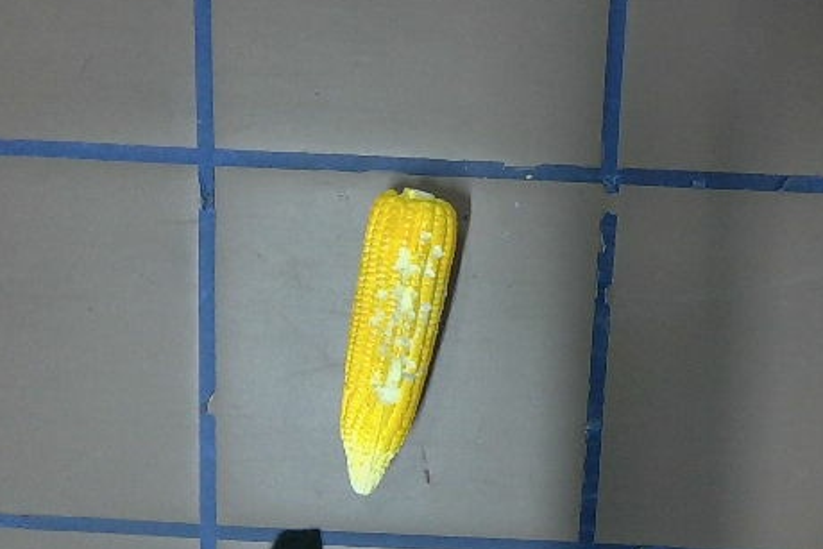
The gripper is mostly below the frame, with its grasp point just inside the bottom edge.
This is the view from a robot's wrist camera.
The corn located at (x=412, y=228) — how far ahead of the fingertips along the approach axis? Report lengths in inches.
About 11.7 in

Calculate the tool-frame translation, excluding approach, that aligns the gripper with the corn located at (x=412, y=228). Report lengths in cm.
6.6 cm left, then 3.5 cm up

